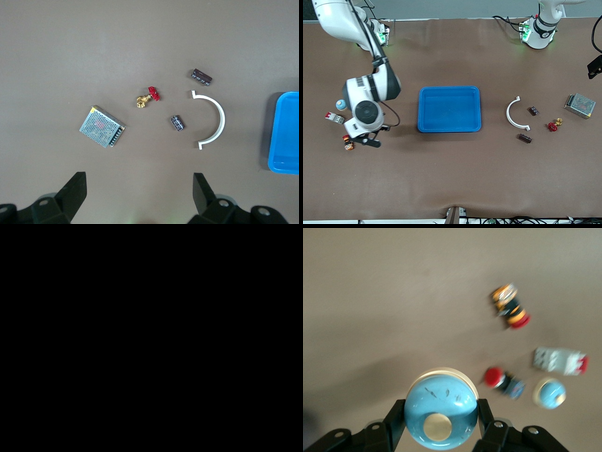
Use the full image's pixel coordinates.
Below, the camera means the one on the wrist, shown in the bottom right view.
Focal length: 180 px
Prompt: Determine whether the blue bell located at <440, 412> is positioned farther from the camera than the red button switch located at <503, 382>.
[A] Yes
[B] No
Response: [B] No

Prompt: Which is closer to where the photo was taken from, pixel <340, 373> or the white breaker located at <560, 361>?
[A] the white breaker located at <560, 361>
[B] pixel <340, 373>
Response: [B] pixel <340, 373>

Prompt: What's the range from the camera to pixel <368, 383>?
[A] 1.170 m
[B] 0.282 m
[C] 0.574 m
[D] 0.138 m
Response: [B] 0.282 m

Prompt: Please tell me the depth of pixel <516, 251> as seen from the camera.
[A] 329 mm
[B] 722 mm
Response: [A] 329 mm

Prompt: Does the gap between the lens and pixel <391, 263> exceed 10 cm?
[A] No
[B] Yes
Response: [B] Yes

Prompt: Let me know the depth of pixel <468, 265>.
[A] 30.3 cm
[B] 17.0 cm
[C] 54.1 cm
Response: [A] 30.3 cm

